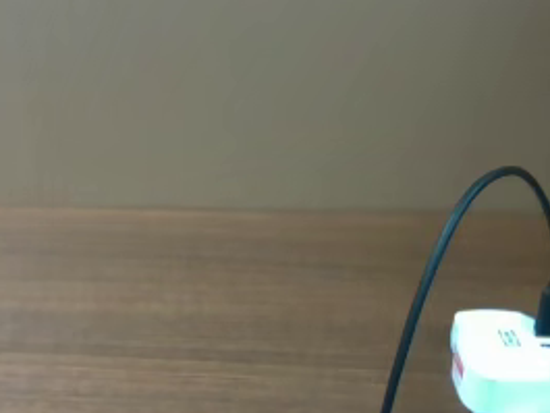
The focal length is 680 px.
> When you look at this photo, can you tell me which of the two, the white adapter seen at (519, 360) or the surface at (154, 138), is positioned farther away from the camera that took it? Answer in a sentence.
Seen from the camera, of the white adapter seen at (519, 360) and the surface at (154, 138) the further one is the surface at (154, 138).
> How far is the white adapter seen at (519, 360) to the surface at (461, 239) (cm)? Answer in a sentence.
The 3D distance between the white adapter seen at (519, 360) and the surface at (461, 239) comes to 26.0 centimetres.
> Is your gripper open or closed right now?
I can't tell, because no gripper fingers are visible in this view.
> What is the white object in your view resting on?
A brown wood-grain surface
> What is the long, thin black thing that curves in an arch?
A black cable
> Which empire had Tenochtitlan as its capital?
Tenochtitlan was the capital of the Aztec Empire.
> Depth estimate for the surface at (546, 9), please. Report lengths in cm. Answer in a sentence.
From the lens, the surface at (546, 9) is about 58.2 centimetres away.
> Which is farther away in this picture, the surface at (11, 304) or the surface at (461, 239)? Answer in a sentence.
Comparing the surface at (461, 239) and the surface at (11, 304), the more distant object is the surface at (461, 239).
